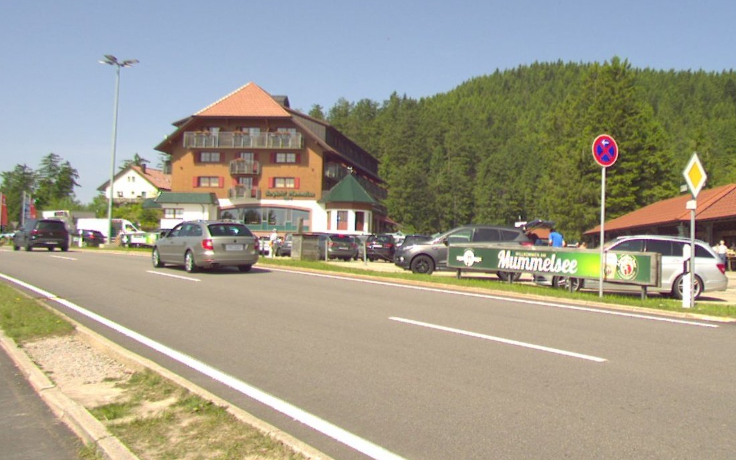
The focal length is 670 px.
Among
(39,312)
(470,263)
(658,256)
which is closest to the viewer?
(39,312)

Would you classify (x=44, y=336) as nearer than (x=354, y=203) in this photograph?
Yes

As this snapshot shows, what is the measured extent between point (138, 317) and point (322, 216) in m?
69.2

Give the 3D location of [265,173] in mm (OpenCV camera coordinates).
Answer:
(-11753, -6512, 81263)

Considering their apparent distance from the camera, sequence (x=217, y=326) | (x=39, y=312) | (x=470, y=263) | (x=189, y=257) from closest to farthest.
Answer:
(x=217, y=326), (x=39, y=312), (x=470, y=263), (x=189, y=257)

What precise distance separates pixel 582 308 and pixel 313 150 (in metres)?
70.2

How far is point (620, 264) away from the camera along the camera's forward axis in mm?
12241

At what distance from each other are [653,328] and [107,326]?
7.55 m

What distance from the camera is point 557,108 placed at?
7530cm

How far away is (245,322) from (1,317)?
3418 millimetres

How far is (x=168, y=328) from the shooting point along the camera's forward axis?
9605 millimetres

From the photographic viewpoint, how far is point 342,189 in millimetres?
79033

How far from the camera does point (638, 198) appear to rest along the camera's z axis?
6677 cm

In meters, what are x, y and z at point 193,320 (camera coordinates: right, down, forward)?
(-2.51, 1.29, 10.36)

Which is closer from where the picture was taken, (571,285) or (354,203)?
(571,285)

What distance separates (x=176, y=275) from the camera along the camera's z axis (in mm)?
19662

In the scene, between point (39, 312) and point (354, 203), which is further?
point (354, 203)

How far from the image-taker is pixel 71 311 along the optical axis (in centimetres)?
1142

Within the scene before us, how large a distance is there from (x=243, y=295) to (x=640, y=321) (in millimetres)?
7667

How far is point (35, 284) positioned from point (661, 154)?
213ft

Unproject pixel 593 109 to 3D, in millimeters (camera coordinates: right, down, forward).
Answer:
(23491, -12232, 66890)

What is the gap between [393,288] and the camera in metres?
15.7

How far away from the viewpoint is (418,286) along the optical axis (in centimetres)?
1594
